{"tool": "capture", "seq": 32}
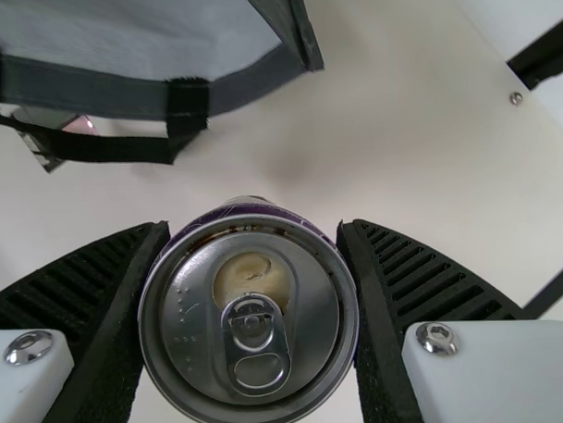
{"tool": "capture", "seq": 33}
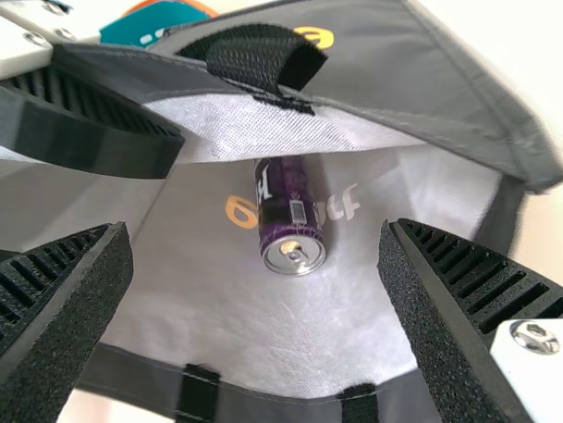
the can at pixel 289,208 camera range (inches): 12.7
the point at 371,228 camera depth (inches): 12.5
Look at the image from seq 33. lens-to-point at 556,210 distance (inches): 13.5
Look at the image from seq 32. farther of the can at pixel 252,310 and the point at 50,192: point at 50,192
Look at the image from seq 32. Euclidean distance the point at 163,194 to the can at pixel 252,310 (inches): 10.9
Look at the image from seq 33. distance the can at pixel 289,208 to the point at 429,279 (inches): 9.4
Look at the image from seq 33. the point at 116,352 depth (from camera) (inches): 8.6
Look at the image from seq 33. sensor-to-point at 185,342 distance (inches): 9.7
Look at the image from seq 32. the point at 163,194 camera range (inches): 13.4
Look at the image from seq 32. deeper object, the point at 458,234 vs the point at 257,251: point at 458,234
